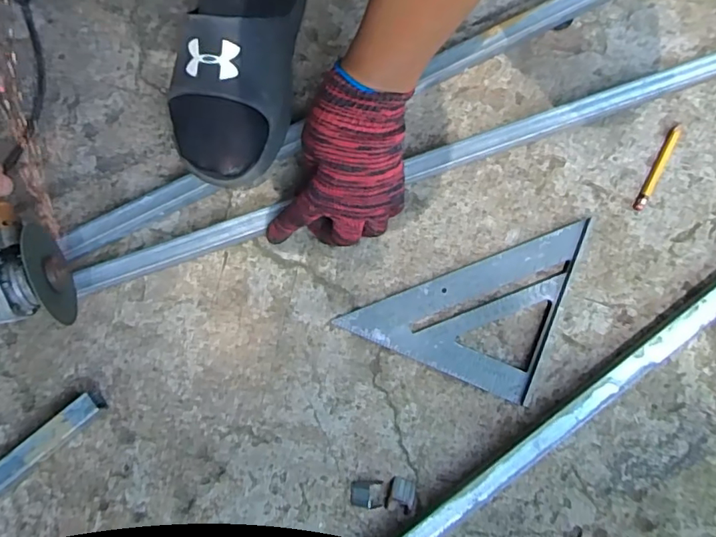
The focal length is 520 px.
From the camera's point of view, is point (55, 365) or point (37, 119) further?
point (37, 119)

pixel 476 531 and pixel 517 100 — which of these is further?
pixel 517 100

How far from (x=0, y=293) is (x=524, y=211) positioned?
0.439m

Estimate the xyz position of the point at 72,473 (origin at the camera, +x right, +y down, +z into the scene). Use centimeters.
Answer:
(-24.5, 17.6, 44.4)

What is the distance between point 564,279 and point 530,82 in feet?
0.654

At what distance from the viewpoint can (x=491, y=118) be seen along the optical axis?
0.501 m

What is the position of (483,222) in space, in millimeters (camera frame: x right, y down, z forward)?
(117, -43, 482)

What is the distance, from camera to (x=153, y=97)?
517 mm

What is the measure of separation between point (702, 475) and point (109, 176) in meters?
0.595

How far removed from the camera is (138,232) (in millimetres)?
487

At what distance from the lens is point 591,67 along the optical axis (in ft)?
1.680

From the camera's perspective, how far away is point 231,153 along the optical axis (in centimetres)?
44.3

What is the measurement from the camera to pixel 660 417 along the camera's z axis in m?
0.444

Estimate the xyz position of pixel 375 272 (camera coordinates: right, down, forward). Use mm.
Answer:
(16, 3, 476)

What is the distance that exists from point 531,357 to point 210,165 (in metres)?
0.324

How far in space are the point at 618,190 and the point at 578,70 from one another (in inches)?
5.03

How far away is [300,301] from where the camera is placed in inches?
18.61

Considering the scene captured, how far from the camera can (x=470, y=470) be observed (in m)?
0.436

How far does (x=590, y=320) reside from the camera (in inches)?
18.14

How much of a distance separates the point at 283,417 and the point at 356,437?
0.066 meters

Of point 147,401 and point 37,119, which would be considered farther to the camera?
point 37,119
